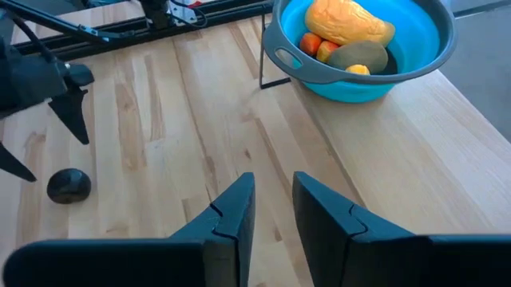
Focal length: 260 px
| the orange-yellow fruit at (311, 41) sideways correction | right by 0.066 meters |
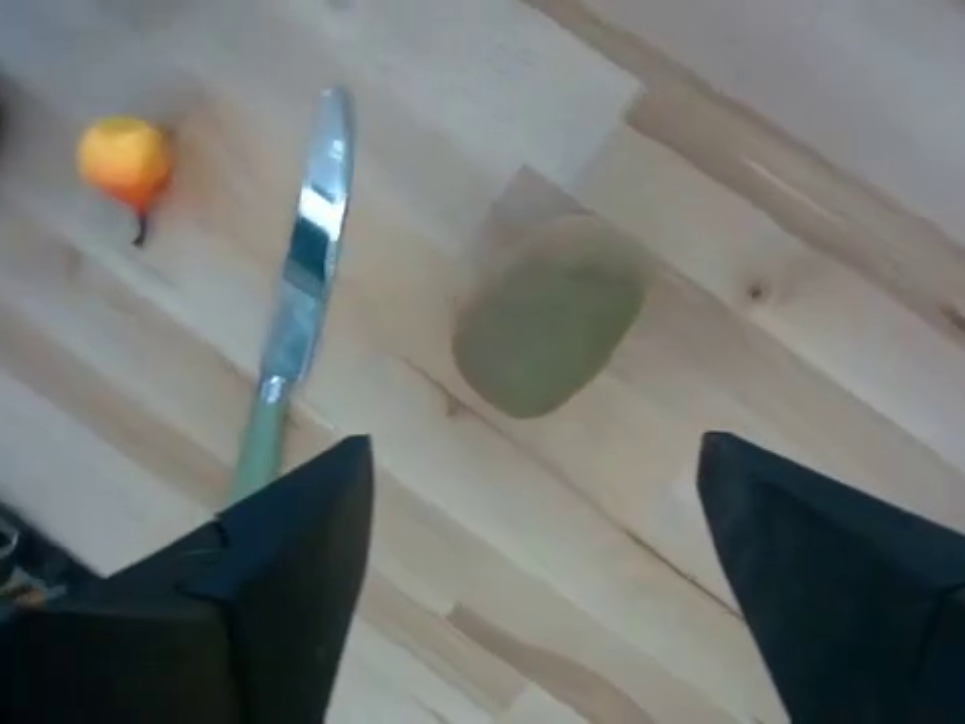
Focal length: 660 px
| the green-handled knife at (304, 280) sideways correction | left by 0.085 meters |
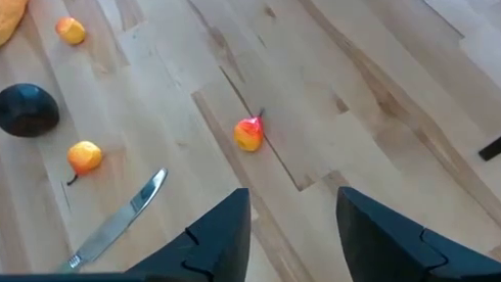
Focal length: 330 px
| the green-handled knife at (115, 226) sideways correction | left by 0.163 meters |
